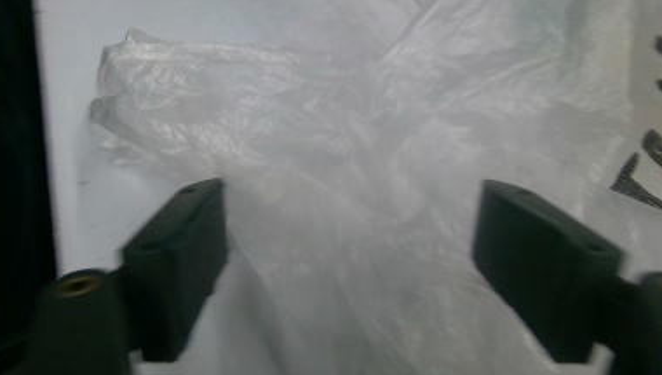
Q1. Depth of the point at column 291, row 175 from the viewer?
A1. About 5.0 inches

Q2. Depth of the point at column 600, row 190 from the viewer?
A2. About 6.1 inches

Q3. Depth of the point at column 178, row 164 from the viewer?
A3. About 4.8 inches

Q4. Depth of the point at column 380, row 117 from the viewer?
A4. About 5.9 inches

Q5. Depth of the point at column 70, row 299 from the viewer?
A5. About 2.3 inches

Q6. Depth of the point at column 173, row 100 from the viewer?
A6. About 5.0 inches

